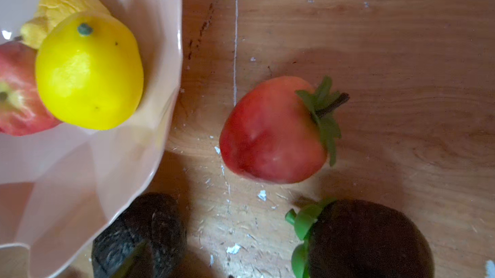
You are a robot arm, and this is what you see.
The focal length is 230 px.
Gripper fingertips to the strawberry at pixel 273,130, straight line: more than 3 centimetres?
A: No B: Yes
B
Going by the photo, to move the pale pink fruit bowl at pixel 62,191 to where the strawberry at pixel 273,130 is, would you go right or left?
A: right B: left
A
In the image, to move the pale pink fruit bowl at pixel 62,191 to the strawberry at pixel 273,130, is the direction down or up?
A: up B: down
A
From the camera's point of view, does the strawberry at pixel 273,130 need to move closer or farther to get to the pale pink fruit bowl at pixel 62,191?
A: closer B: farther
B
